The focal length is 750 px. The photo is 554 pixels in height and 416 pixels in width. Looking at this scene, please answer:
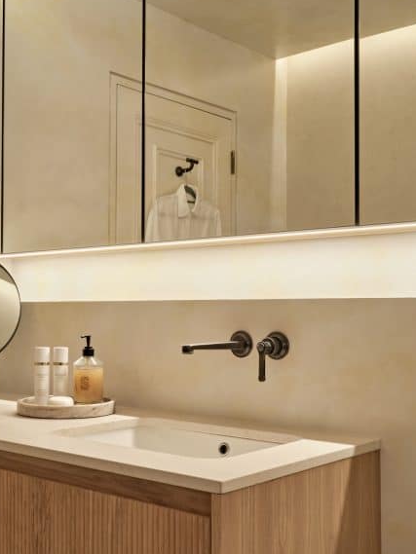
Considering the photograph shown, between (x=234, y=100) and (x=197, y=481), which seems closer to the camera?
(x=197, y=481)

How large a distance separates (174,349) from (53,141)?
0.76 m

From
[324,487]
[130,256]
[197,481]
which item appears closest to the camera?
[197,481]

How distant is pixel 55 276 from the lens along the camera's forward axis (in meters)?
2.43

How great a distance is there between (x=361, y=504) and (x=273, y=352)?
0.41 metres

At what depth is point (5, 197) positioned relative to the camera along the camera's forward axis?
2441 mm

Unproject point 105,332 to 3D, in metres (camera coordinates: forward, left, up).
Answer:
(2.21, 0.31, -0.17)

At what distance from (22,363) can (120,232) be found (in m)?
0.66

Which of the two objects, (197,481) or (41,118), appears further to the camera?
(41,118)

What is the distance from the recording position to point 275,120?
1.79 meters

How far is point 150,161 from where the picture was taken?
6.68 feet

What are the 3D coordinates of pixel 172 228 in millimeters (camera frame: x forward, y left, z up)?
(1986, 94, 129)

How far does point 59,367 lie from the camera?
2.07 meters

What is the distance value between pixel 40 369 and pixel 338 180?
0.92 metres

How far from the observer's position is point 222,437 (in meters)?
1.78

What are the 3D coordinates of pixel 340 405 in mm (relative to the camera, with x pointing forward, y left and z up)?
(1725, -302, -295)

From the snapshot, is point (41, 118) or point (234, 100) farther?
point (41, 118)

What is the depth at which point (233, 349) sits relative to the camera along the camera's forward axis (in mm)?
1866

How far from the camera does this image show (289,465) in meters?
1.35

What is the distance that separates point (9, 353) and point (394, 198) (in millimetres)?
1452

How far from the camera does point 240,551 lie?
49.0 inches

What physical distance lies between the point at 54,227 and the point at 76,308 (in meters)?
0.26

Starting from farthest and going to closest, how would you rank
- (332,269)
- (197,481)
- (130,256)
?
(130,256) > (332,269) > (197,481)
